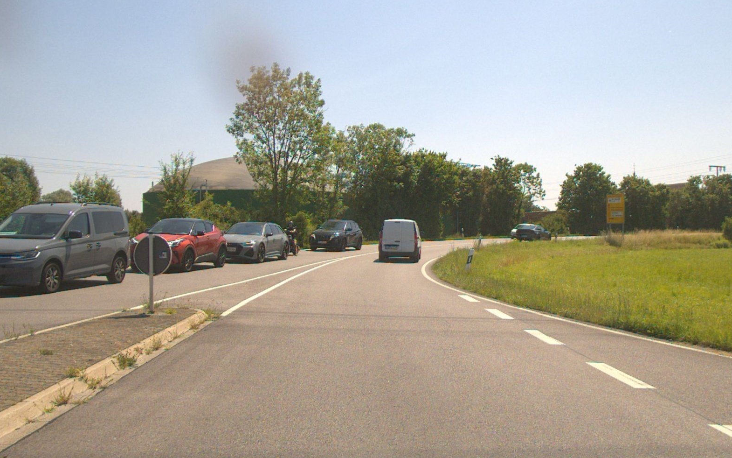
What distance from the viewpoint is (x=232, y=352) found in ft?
29.7

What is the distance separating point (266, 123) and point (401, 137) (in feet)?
73.2

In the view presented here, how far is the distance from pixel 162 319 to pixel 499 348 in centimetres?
494

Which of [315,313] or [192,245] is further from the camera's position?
[192,245]

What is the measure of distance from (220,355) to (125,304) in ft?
19.3

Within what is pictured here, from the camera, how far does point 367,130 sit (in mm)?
58384

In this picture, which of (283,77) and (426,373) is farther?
(283,77)

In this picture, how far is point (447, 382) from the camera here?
762cm

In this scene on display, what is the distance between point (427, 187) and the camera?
65.3 metres

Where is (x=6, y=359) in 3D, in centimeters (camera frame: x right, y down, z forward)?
(-369, 128, 786)

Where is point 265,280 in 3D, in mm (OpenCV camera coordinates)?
(-2658, 1310, 20101)

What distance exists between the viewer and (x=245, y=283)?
19.4m

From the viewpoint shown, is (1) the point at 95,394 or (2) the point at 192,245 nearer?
(1) the point at 95,394

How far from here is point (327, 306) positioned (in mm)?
14433

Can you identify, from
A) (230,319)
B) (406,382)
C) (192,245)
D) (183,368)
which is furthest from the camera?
(192,245)

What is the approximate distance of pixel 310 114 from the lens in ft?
142

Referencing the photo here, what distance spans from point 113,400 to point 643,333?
8.53 metres

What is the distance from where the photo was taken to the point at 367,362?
8.68 m

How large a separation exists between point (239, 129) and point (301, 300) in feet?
99.2

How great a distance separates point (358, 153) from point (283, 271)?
109ft

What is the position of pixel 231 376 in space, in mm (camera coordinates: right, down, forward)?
(-1368, 1420, 7705)

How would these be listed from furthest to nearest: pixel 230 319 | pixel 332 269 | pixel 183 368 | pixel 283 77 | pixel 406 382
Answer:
1. pixel 283 77
2. pixel 332 269
3. pixel 230 319
4. pixel 183 368
5. pixel 406 382

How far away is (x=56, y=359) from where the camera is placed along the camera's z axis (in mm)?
7876
